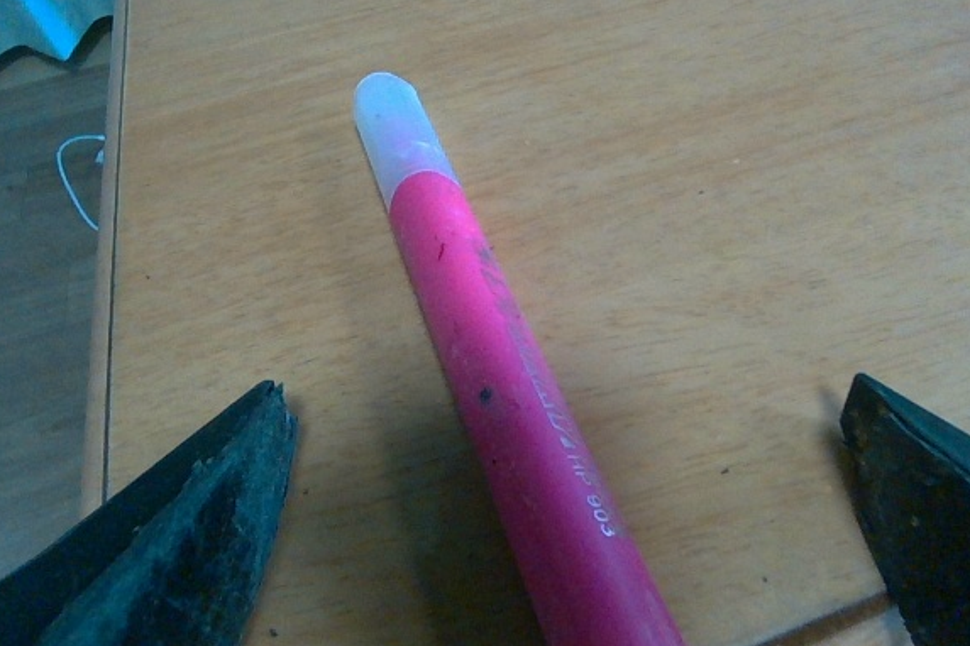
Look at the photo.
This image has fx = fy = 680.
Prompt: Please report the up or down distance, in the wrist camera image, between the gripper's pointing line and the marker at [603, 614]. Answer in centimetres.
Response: 0.7 cm down.

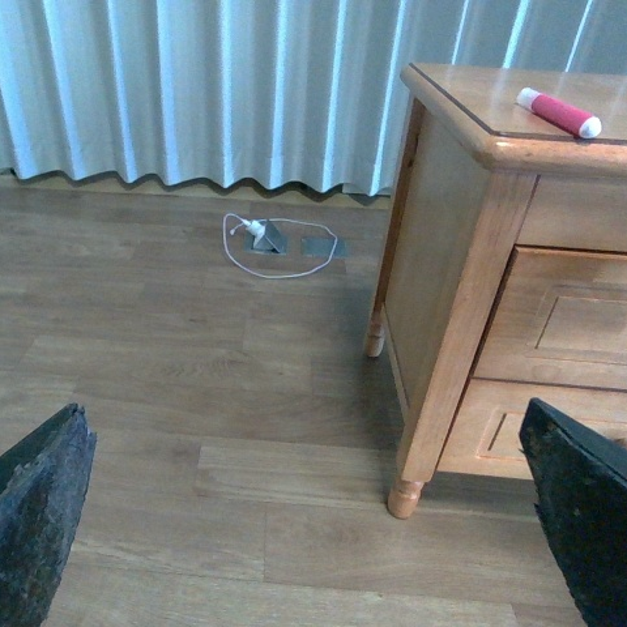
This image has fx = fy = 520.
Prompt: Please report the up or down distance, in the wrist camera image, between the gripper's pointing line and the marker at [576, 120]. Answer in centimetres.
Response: 0.2 cm up.

